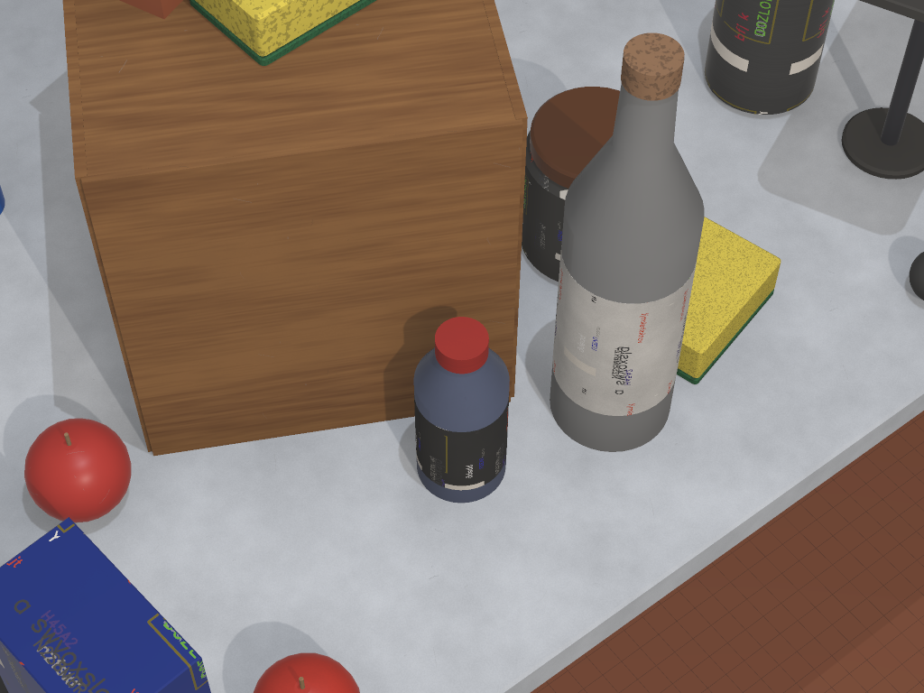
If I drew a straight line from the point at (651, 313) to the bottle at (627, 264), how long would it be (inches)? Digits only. 1.9
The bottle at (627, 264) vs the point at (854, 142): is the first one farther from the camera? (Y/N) N.
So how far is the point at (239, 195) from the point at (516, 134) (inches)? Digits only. 5.8
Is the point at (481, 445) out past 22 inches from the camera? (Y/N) Y.
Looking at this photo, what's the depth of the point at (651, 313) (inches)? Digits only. 37.5
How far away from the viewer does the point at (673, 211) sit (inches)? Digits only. 35.6
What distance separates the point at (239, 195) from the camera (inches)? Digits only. 34.8
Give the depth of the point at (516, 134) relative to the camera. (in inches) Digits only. 34.9
